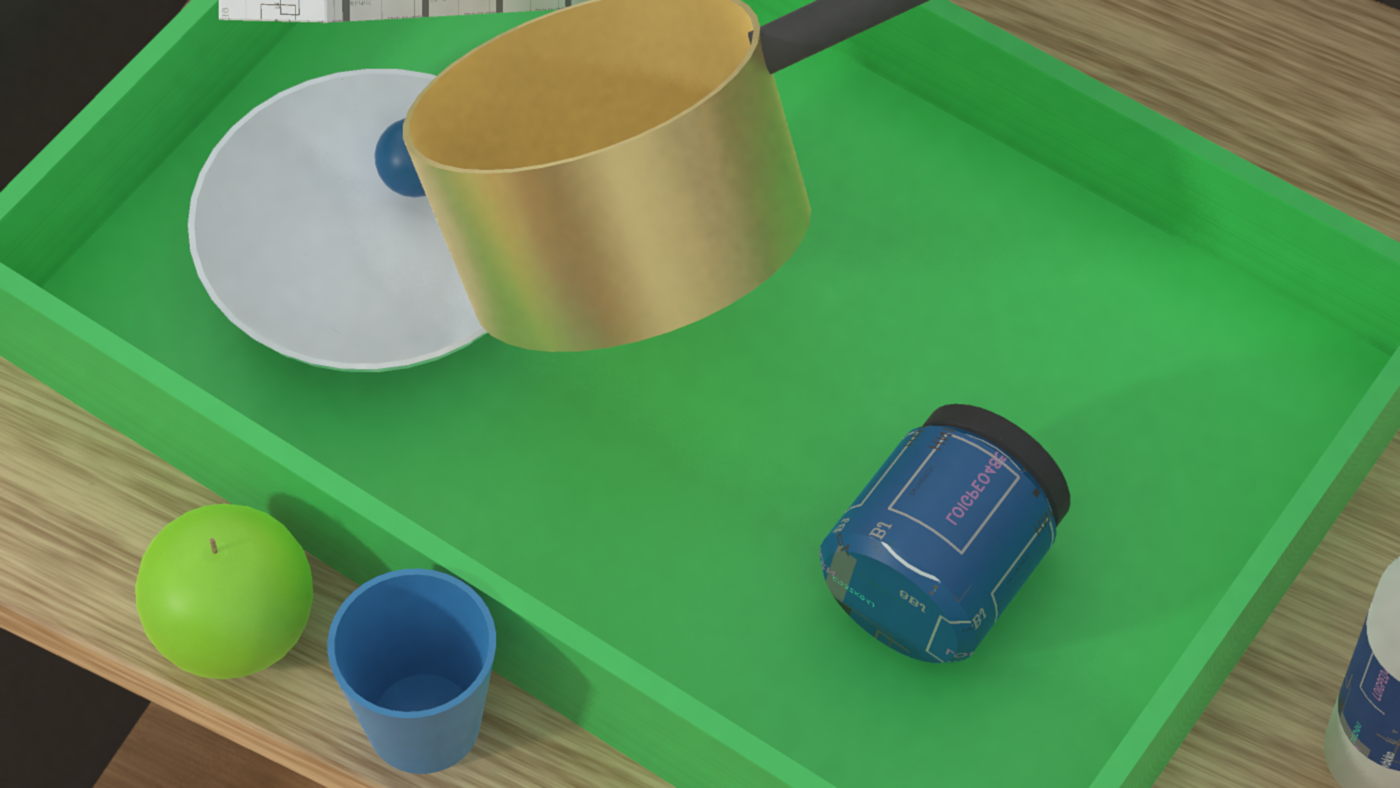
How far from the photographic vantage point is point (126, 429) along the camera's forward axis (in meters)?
1.618

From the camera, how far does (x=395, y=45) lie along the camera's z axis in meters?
1.748

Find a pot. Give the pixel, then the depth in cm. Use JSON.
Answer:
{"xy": [635, 199], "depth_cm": 146.9}

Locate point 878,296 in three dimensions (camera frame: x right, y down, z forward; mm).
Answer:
(88, -48, 1665)

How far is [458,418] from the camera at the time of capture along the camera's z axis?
1.627 metres

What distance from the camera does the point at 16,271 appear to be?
5.374 ft

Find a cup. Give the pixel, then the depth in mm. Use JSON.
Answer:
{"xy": [415, 666], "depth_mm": 1547}

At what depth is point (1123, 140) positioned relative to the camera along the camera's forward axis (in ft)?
5.416

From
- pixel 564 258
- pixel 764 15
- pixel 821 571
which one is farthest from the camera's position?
pixel 764 15

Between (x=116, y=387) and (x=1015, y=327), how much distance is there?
437 mm

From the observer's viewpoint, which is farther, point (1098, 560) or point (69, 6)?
point (69, 6)

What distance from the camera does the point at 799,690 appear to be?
1.550 m

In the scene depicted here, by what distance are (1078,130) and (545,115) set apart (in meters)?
0.266

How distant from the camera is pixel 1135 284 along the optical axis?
1670 millimetres

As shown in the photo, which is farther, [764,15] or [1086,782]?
[764,15]

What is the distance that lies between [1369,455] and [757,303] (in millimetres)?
306

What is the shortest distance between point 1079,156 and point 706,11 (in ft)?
0.734

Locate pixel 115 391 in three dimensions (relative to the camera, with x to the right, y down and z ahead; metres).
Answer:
(-0.276, -0.001, 1.589)

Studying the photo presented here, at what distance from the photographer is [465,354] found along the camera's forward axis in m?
1.647
